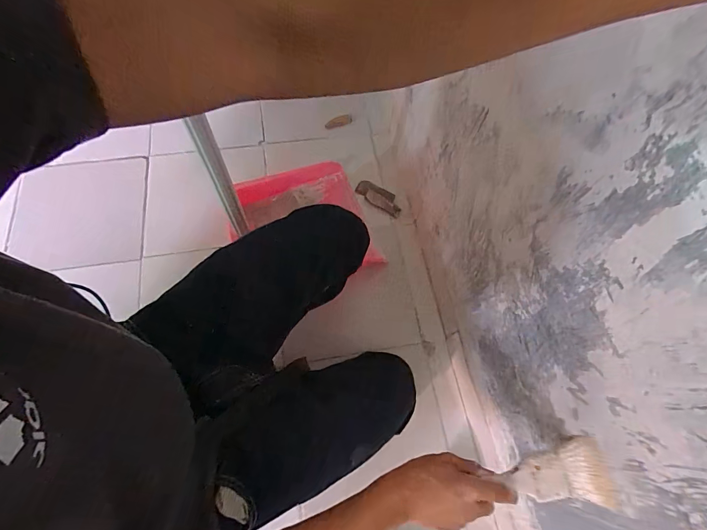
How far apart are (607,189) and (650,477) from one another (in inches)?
10.46

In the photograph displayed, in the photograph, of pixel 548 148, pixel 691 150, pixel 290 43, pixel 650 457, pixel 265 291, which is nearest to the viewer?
pixel 290 43

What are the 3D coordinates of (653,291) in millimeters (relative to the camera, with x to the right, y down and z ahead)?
(250, 22, 296)

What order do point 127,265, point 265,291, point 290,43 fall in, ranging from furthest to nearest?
1. point 127,265
2. point 265,291
3. point 290,43

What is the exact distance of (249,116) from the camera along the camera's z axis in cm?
93.4

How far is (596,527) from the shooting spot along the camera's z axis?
399 mm

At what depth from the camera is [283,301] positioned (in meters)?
0.577

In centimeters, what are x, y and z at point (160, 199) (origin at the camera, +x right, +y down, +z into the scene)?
(-49.2, -16.9, 90.8)

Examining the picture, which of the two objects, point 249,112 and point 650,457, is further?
point 249,112

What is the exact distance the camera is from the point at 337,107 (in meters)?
0.950

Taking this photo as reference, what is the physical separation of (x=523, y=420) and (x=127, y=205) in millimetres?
989

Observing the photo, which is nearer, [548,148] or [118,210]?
[548,148]

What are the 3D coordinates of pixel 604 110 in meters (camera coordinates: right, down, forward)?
(0.225, -0.139, 0.317)

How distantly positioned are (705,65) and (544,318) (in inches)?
11.28

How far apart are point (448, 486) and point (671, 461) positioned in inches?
8.22

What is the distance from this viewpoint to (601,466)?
15.03 inches

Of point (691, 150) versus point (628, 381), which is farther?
point (628, 381)

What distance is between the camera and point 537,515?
518mm

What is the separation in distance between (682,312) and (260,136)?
37.73 inches

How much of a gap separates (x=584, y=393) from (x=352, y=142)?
0.861 metres

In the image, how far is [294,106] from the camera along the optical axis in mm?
934

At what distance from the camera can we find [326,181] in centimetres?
91.5

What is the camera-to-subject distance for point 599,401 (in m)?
0.371
